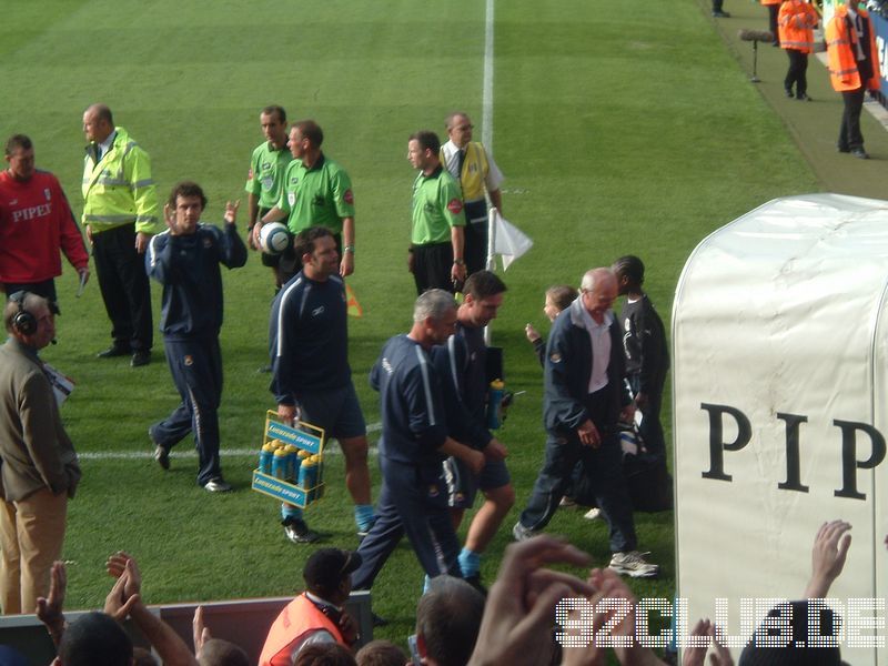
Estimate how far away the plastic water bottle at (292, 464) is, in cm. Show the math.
Edges: (292, 445), (291, 483)
Physical size ≈ 22.9 cm
Size in the image = √((292 - 291)² + (483 - 445)²) = 38 px
Focal length ≈ 2690 px
Distance from the camera = focal length · physical size / size in the image = 2690 · 22.9 / 38 = 1621.1 cm
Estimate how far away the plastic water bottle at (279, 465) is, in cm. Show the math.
Edges: (282, 445), (281, 480)
Physical size ≈ 20.9 cm
Size in the image = √((282 - 281)² + (480 - 445)²) = 35 px
Distance from the camera = focal length · physical size / size in the image = 2690 · 20.9 / 35 = 1606.3 cm
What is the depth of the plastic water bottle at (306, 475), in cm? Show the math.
Edges: (310, 455), (304, 490)
Physical size ≈ 21.2 cm
Size in the image = √((310 - 304)² + (490 - 455)²) = 36 px
Distance from the camera = focal length · physical size / size in the image = 2690 · 21.2 / 36 = 1584.1 cm
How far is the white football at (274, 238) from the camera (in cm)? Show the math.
Edges: (274, 222), (274, 255)
Physical size ≈ 26.6 cm
Size in the image = 255 - 222 = 33 px
Distance from the camera = focal length · physical size / size in the image = 2690 · 26.6 / 33 = 2168.3 cm
